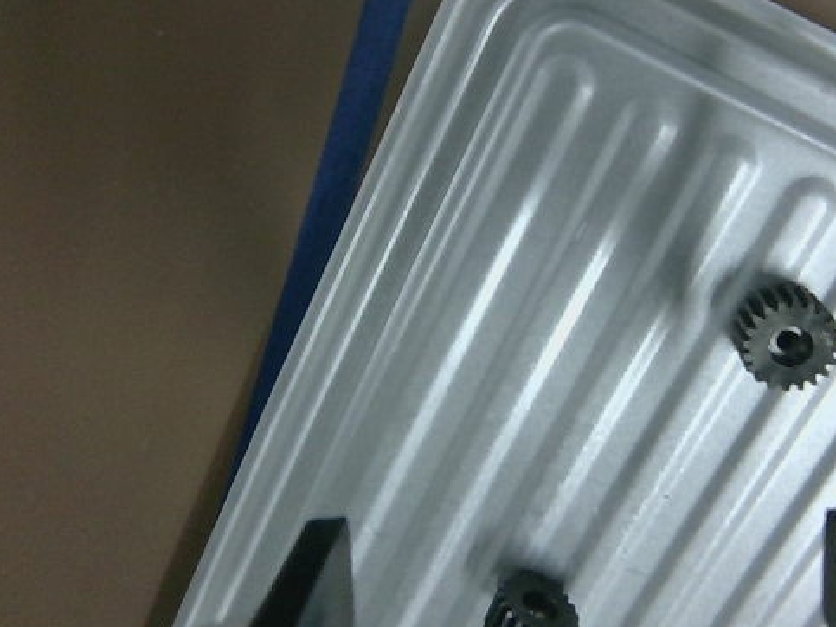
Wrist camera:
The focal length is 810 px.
1. With the gripper opened to 4.5 cm, will the small black bearing gear at (786, 331) fit between the fingers?
[A] No [B] Yes
[B] Yes
